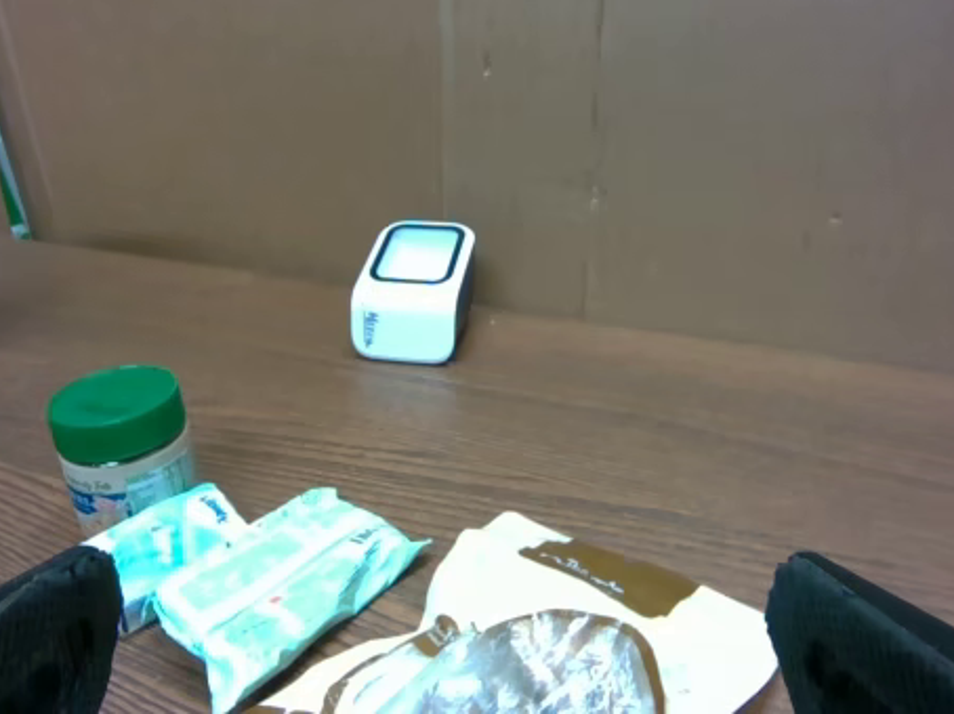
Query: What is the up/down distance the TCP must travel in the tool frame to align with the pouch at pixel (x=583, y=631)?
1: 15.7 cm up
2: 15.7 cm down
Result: 2: 15.7 cm down
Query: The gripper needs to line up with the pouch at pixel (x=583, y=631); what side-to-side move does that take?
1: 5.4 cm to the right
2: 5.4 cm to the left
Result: 1: 5.4 cm to the right
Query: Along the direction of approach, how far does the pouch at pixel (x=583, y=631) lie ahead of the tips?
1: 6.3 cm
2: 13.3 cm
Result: 2: 13.3 cm
